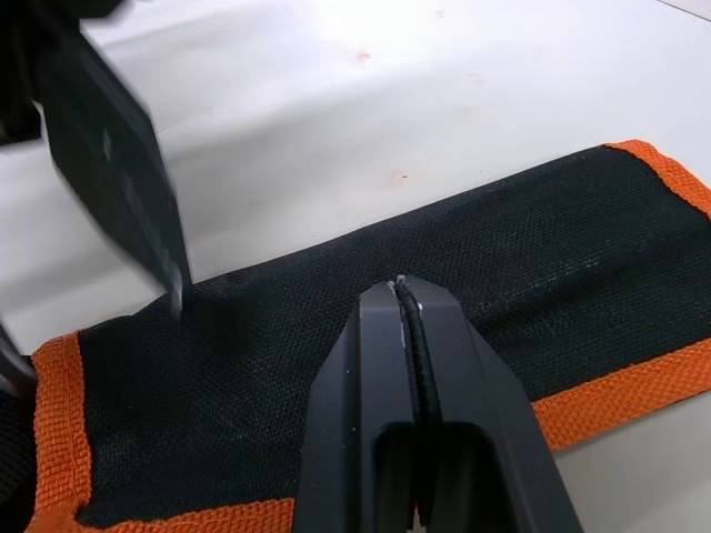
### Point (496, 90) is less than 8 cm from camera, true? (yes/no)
no

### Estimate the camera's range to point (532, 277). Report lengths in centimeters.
11.4

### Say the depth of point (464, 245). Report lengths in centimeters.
12.6

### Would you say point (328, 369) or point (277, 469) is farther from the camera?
point (277, 469)

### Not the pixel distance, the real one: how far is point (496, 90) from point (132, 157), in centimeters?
13.9

